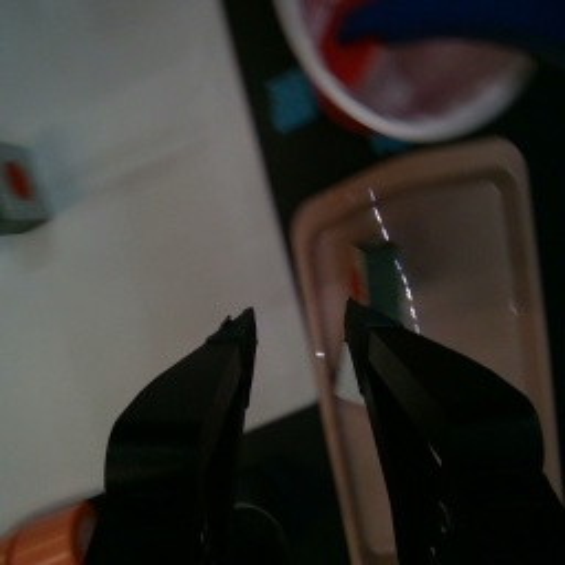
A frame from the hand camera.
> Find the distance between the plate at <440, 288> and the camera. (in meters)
It's 0.229 metres away.
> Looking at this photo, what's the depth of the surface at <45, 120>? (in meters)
The camera is 0.216 metres from the surface at <45, 120>.
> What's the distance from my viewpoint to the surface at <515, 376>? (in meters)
About 0.236 metres from the camera.
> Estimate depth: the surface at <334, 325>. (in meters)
About 0.233 metres from the camera.
